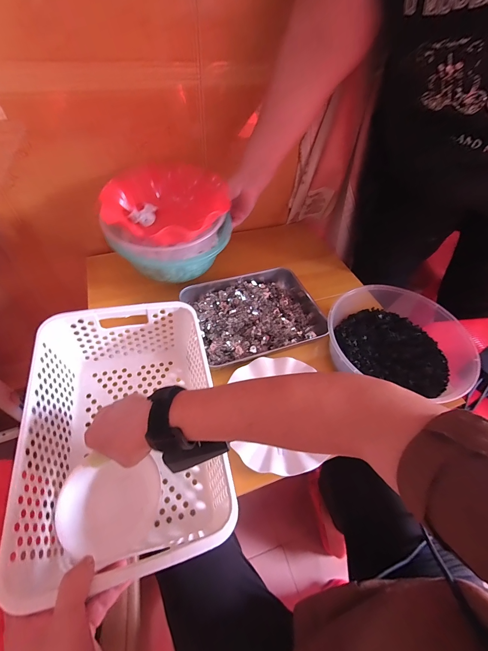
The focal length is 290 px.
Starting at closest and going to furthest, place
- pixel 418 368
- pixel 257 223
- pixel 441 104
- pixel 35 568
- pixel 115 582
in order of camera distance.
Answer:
pixel 115 582 → pixel 35 568 → pixel 441 104 → pixel 418 368 → pixel 257 223

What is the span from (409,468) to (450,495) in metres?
0.024

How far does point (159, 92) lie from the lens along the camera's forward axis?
1.774 feet

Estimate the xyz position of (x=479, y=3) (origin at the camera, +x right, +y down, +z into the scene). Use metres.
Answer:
(0.233, -0.319, 0.287)

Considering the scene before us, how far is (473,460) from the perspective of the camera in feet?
0.524

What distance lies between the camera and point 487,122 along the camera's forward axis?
0.387m

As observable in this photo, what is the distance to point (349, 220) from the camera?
0.749 meters

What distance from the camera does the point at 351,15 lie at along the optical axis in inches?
15.90

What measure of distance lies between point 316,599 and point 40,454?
0.369 meters

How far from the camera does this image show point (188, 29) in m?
0.484

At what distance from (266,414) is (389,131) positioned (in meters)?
0.609

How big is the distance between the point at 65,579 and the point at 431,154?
734 millimetres

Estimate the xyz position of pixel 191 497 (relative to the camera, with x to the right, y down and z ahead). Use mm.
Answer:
(-69, 229, 385)

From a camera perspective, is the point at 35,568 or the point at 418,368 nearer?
the point at 35,568

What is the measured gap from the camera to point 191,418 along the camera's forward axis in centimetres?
25.7

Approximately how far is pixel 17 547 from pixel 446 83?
0.692 metres

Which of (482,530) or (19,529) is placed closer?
(482,530)

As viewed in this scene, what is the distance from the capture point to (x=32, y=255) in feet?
2.215

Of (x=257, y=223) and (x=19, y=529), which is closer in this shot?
(x=19, y=529)

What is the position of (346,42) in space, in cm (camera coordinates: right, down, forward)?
(15.1, -41.7, 42.7)

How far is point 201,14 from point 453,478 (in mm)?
691

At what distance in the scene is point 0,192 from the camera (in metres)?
0.560

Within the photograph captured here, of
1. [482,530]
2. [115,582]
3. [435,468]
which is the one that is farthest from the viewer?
[115,582]
